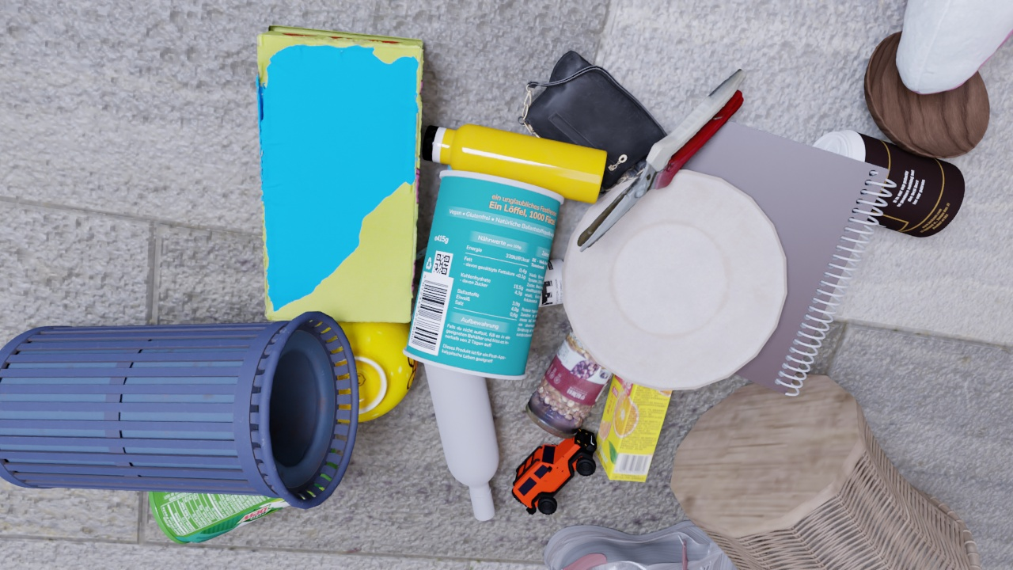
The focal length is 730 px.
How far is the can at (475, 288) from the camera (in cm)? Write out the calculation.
Edge pixels: (505, 179), (465, 373)
True size parallel to the image plane: about 15.7 cm
Apparent size = sqrt((505 - 465)^2 + (373 - 179)^2) = 198 px
Depth = focal length * true size / apparent size = 730 * 15.7 / 198 = 57.9 cm
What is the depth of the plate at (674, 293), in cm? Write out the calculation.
Edge pixels: (563, 279), (787, 279)
True size parallel to the image plane: about 19.4 cm
Apparent size = 787 - 563 = 224 px
Depth = focal length * true size / apparent size = 730 * 19.4 / 224 = 63.2 cm
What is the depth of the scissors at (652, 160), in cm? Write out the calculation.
Edge pixels: (740, 70), (579, 250)
True size parallel to the image plane: about 19.6 cm
Apparent size = sqrt((740 - 579)^2 + (250 - 70)^2) = 241 px
Depth = focal length * true size / apparent size = 730 * 19.6 / 241 = 59.4 cm
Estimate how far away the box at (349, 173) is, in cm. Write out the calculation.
Edge pixels: (339, 31), (339, 321)
True size parallel to the image plane: about 22.9 cm
Apparent size = 321 - 31 = 290 px
Depth = focal length * true size / apparent size = 730 * 22.9 / 290 = 57.6 cm
